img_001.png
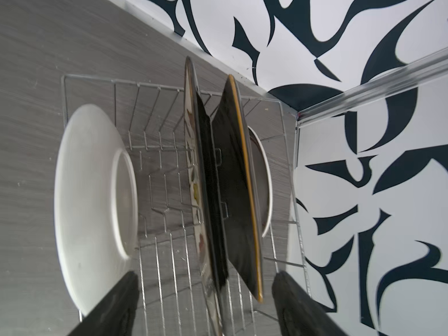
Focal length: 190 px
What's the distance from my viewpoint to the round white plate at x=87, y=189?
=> Approx. 13.4 cm
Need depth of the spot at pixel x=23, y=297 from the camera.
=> Approx. 22.1 cm
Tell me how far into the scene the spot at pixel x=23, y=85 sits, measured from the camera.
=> Approx. 24.5 cm
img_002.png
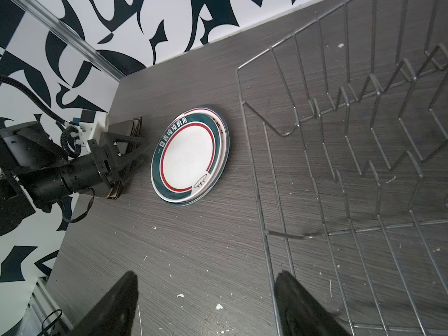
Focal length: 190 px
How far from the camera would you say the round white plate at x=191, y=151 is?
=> Approx. 40.2 cm
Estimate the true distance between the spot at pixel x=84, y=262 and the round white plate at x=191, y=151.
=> Approx. 41.2 cm
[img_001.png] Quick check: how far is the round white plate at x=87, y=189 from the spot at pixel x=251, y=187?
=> Approx. 12.9 cm
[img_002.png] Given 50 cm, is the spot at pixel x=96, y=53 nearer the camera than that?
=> No
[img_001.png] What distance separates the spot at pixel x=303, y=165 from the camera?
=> Approx. 60.5 cm
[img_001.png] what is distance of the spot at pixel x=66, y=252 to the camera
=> Approx. 11.4 cm
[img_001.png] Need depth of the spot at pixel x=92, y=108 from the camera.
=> Approx. 16.9 cm
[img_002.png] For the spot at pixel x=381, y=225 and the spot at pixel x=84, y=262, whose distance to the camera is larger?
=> The spot at pixel x=84, y=262
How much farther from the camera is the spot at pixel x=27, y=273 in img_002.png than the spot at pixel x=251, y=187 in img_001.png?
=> 38.1 cm
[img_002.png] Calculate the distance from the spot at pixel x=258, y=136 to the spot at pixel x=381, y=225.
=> Approx. 19.9 cm
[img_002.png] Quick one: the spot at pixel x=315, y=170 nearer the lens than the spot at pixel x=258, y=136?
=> Yes
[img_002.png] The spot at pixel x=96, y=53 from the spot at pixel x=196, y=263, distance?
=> Approx. 76.8 cm
